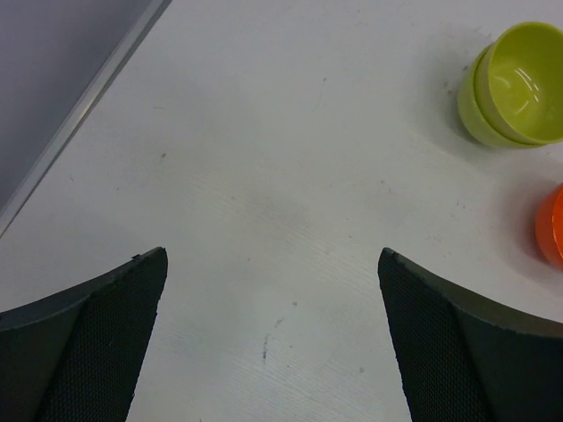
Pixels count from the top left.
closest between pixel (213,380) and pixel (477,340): pixel (477,340)
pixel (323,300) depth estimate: 13 inches
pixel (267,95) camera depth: 14 inches
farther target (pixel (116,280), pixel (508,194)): pixel (508,194)
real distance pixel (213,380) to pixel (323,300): 5 inches
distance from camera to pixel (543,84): 14 inches
